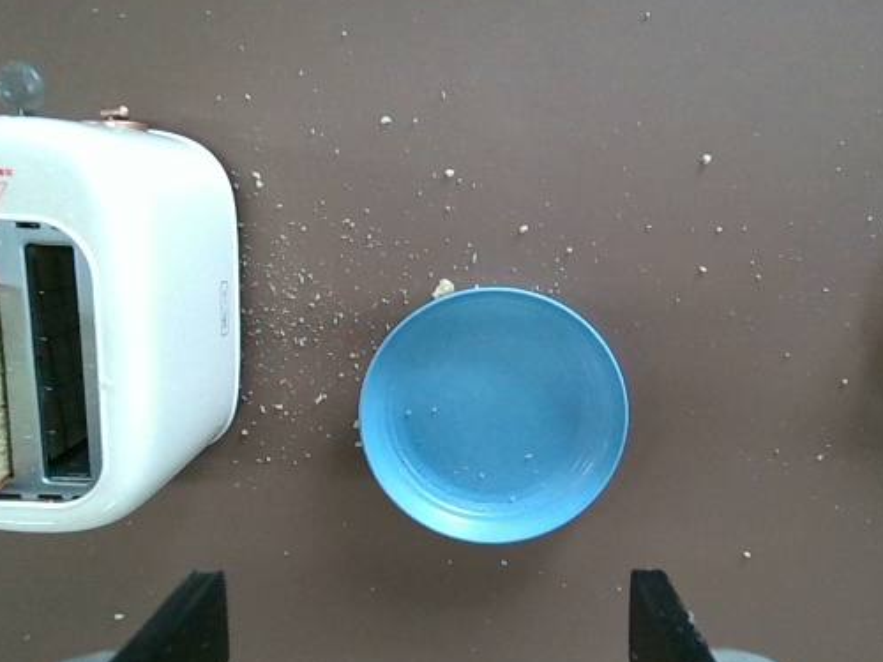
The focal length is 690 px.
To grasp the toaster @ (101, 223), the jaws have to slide left.
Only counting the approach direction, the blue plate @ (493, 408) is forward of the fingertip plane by 35.5 cm.
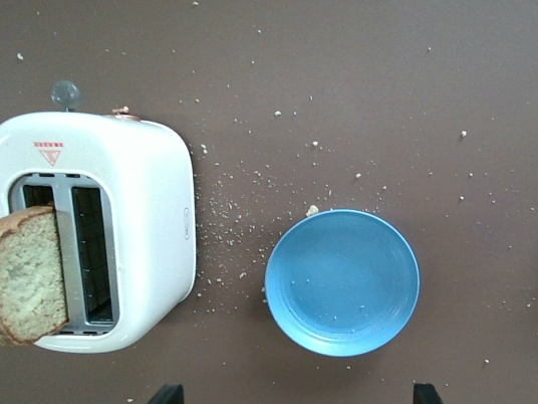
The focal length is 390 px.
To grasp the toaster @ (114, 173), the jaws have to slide left.
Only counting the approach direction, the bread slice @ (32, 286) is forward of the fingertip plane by 16.1 cm.
